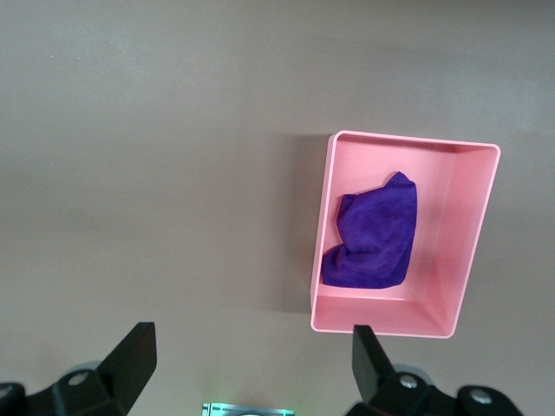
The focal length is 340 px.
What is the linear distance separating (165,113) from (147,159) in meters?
0.081

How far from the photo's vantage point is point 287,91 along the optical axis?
0.541 m

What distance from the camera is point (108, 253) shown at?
608mm

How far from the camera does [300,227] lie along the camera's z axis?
0.602 meters

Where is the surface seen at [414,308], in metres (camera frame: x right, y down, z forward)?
(0.253, 0.185, 0.625)

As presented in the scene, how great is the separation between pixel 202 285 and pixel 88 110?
1.172ft

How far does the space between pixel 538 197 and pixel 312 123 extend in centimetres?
42.8

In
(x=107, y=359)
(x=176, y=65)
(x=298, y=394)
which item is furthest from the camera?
(x=298, y=394)

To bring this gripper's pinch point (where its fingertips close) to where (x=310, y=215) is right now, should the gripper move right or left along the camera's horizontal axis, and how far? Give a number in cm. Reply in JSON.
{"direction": "right", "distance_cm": 6.5}

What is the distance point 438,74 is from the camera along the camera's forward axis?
21.19 inches

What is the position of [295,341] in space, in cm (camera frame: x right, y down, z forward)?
(3.1, 26.2, 66.5)

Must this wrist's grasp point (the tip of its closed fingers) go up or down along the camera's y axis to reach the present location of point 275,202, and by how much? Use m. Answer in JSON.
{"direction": "up", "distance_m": 0.072}

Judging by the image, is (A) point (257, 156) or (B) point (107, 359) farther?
(A) point (257, 156)

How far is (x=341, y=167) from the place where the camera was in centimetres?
57.5

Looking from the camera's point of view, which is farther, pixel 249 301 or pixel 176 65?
pixel 249 301

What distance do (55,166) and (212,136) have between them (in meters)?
0.275

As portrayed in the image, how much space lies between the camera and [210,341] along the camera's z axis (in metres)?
0.662

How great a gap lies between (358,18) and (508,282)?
0.553 m

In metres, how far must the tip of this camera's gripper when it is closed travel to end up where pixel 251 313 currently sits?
0.505

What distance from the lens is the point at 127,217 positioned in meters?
0.590

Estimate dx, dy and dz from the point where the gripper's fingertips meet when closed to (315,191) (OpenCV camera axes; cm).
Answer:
(7.3, -9.0, 42.2)

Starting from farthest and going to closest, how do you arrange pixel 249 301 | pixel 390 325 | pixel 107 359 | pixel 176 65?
pixel 249 301 → pixel 390 325 → pixel 176 65 → pixel 107 359

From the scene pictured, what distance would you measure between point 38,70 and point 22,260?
336 millimetres

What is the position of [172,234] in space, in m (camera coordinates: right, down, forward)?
(-0.192, 0.045, 0.600)

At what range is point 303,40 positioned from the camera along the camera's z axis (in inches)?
20.53

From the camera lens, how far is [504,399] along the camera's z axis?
9.4 cm

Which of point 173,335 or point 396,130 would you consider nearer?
point 396,130
